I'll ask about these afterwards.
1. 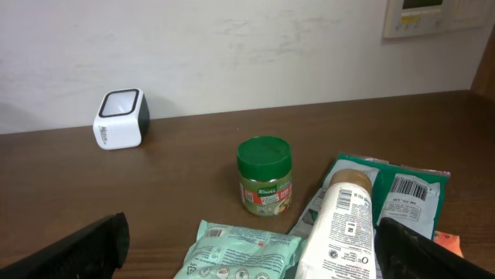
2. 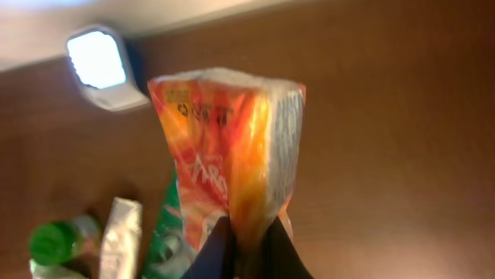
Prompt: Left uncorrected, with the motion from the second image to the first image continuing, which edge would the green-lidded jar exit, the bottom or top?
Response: top

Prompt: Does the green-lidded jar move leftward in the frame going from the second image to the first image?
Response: no

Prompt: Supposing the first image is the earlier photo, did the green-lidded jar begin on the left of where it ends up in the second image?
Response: no

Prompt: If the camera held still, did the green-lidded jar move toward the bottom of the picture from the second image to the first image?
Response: no

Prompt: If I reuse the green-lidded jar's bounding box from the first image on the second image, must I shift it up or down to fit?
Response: down

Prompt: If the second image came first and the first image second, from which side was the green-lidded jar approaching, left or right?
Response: left

